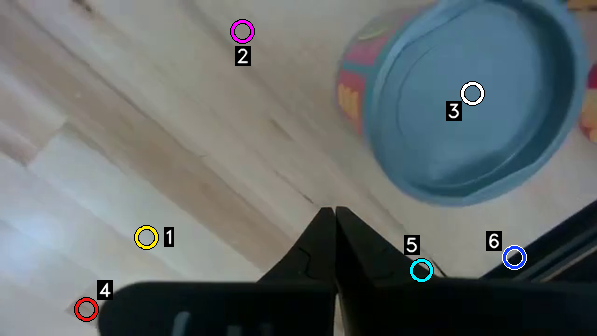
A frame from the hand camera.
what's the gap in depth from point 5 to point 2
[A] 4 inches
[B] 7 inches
[A] 4 inches
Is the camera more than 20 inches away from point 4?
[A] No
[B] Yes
[A] No
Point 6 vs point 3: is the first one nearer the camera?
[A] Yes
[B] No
[B] No
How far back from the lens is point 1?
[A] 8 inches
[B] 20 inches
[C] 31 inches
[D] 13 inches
[A] 8 inches
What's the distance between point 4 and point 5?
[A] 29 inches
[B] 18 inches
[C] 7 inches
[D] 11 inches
[D] 11 inches
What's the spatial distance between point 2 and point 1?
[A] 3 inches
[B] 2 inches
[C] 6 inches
[C] 6 inches
